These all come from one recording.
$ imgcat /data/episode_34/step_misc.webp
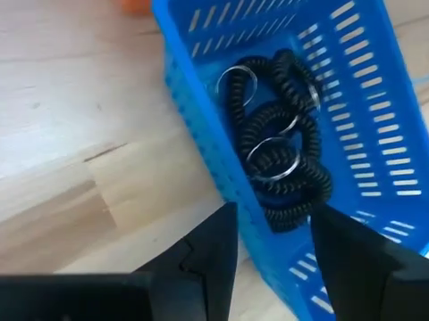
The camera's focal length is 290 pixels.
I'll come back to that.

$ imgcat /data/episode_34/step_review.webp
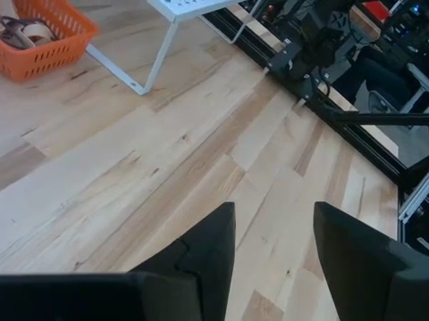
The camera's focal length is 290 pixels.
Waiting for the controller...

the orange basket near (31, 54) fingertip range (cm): 33.3
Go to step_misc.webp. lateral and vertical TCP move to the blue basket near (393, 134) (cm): 7.1 right, 1.5 up
